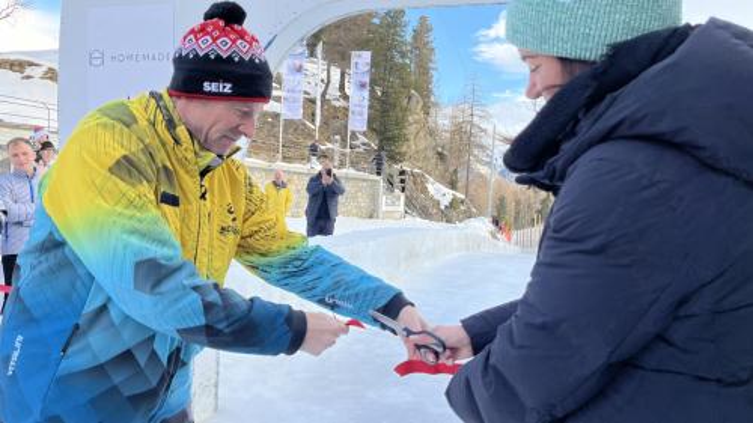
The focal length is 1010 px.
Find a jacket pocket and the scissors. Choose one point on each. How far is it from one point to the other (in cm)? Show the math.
Jacket pocket: at (59, 365), depth ≈ 210.2 cm
Scissors: at (422, 348), depth ≈ 234.5 cm
Gap across the image ≈ 76.9 cm
Depth gap = 234.5 - 210.2 = 24.3 cm
Straight-line distance = √(gap across the image² + depth gap²) = √(76.9² + 24.3²) = 80.6 cm
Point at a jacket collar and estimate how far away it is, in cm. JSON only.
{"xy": [184, 136], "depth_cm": 222.2}
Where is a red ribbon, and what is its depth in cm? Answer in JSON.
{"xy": [425, 368], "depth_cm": 251.2}
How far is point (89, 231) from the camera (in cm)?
203.0
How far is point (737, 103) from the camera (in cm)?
159.0
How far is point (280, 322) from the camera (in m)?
2.08
